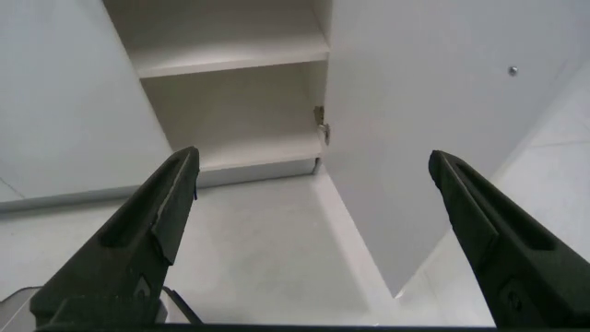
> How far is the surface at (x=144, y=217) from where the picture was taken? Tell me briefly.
3.3 inches or so.
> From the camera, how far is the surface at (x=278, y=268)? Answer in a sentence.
The depth is 27.0 inches.
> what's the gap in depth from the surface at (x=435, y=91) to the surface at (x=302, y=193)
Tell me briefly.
Something like 19.3 inches.
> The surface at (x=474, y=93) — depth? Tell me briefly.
10.3 inches or so.
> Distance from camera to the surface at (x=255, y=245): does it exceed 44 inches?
nope
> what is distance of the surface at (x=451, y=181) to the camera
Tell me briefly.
Roughly 4.1 inches.
